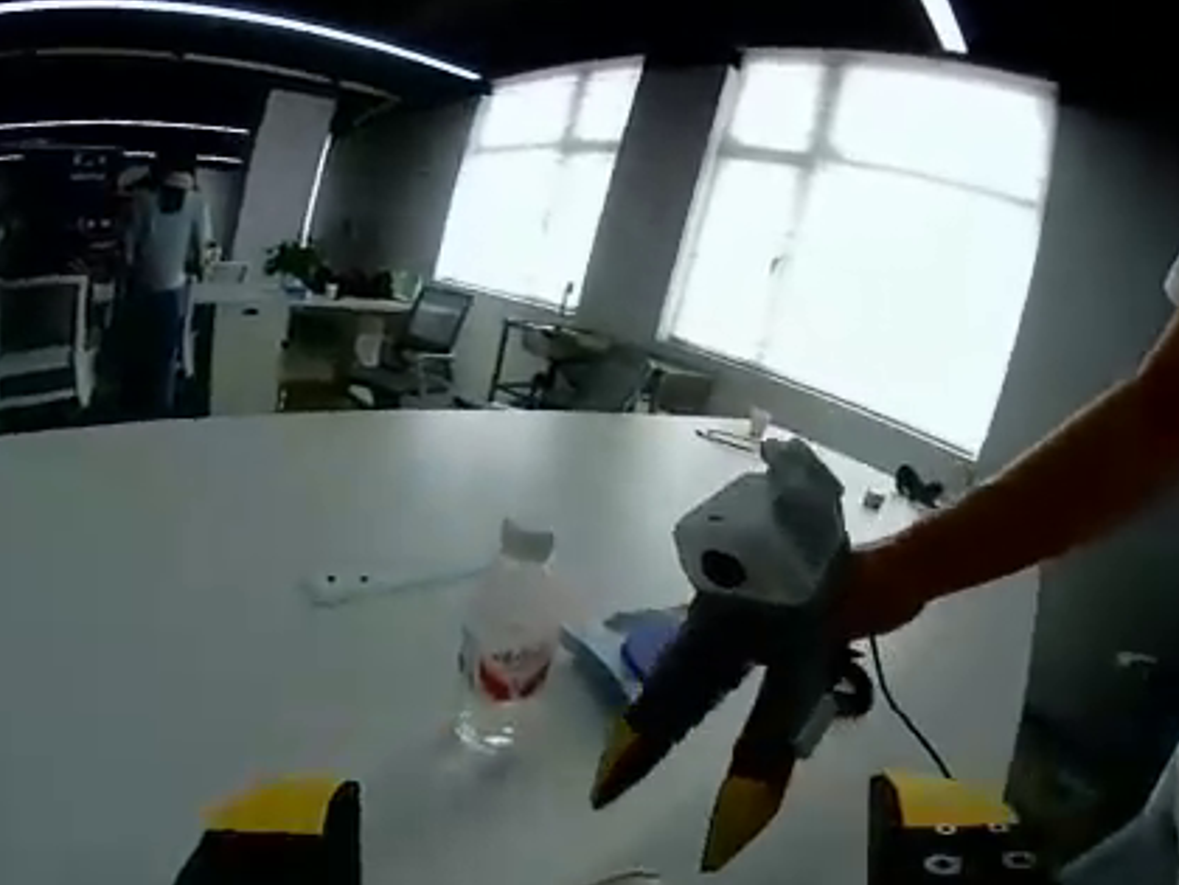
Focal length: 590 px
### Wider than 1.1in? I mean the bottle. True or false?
True

